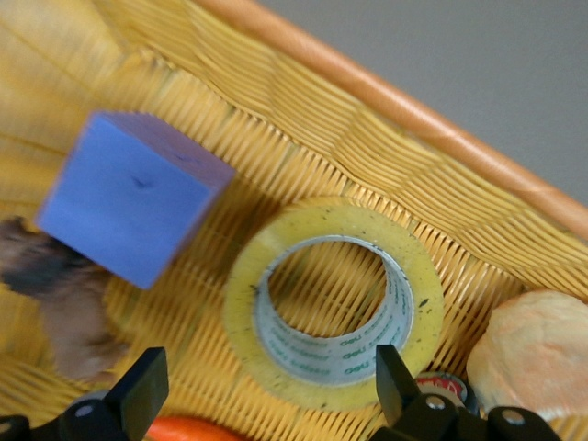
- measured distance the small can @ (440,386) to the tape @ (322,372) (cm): 7.6
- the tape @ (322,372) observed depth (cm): 19.8
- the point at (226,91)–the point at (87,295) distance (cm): 13.1
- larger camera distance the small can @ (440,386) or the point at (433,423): small can @ (440,386)
